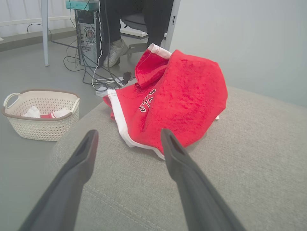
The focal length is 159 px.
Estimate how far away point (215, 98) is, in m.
0.232
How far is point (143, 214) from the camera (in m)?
0.183
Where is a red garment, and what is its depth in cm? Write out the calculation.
Pixel: (176, 99)
Edges: (127, 144), (206, 58)
Size in the image = sqrt((206 - 127)**2 + (144 - 58)**2) = 117 px
Physical size ~ 18.8 cm
Depth = focal length * physical size / size in the image = 159 * 18.8 / 117 = 25.5 cm
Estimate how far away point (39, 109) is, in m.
0.827
